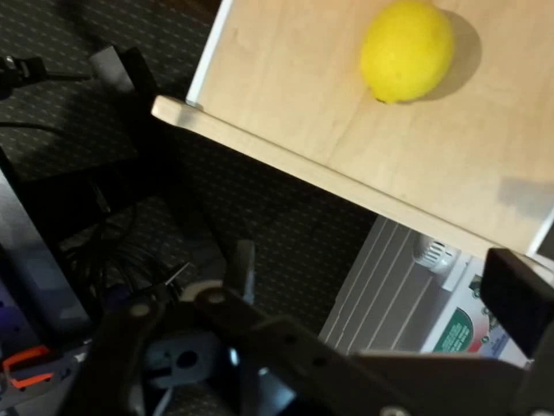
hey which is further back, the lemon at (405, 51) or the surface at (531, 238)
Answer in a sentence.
The farther one is the surface at (531, 238).
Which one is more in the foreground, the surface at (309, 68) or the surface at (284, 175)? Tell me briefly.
The surface at (309, 68), it seems.
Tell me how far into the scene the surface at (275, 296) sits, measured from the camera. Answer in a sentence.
It's about 1205 millimeters away.
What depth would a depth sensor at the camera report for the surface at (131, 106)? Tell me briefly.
Looks like 1068 millimeters.
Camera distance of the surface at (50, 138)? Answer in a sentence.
It's 1121 millimeters away.
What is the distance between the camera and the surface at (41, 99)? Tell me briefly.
About 1103 millimeters from the camera.
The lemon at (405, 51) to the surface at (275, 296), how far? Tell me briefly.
Estimated: 973 millimeters.
